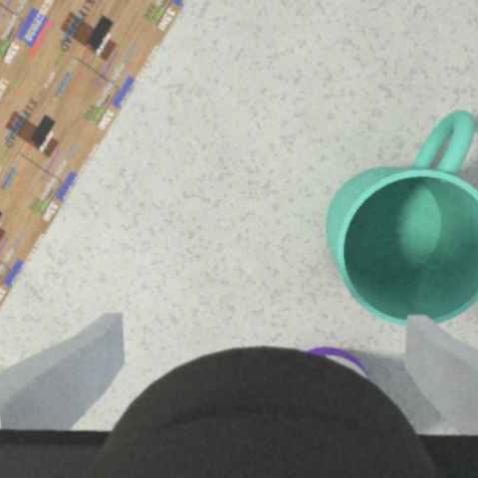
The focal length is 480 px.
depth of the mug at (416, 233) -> 31.5 cm
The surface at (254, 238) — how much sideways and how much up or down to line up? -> Left by 0.7 cm, then up by 0.6 cm
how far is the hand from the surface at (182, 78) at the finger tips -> 21.2 cm
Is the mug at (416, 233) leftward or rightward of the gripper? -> Right
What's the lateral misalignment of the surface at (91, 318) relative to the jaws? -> Left by 12.6 cm
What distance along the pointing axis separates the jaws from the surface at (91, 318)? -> 17.5 cm
